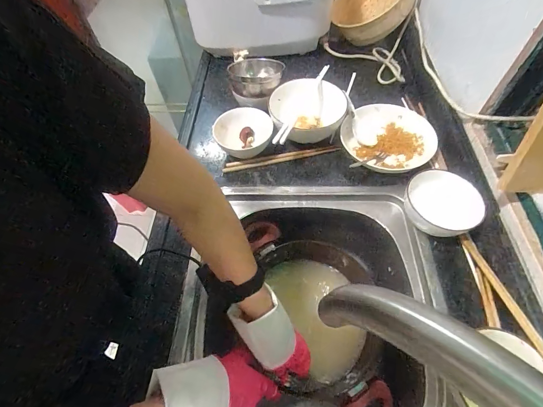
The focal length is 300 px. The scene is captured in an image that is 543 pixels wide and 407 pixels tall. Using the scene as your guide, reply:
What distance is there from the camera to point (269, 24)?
26.41 inches

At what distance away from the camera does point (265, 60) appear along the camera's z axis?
624 mm

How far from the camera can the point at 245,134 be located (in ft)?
1.948

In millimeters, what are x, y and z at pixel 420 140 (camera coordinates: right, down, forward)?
(287, -121, 581)

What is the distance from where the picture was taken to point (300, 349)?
45.7 centimetres

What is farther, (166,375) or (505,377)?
(166,375)

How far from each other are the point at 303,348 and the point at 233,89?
49.2cm

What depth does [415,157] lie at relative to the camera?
0.568 meters

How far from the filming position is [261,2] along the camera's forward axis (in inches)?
24.31

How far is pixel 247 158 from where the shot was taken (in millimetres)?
577

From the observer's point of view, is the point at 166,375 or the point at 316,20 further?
the point at 316,20

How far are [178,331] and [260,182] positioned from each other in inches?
10.98

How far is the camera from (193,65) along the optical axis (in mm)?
1281

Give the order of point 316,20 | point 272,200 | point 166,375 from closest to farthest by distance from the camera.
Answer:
point 166,375 → point 272,200 → point 316,20

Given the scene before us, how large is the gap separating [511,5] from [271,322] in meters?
0.928

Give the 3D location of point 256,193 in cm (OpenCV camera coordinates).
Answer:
(-2.7, -1.8, 54.9)

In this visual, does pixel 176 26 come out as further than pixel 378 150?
Yes

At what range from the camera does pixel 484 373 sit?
4.47 inches

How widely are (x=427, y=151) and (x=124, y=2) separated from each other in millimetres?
1316

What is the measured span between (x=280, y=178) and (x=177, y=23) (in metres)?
0.993

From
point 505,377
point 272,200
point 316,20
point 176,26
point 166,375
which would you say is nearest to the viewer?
point 505,377

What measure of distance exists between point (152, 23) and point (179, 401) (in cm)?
137.3

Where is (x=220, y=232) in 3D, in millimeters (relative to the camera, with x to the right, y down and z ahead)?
(-59, 34, 350)
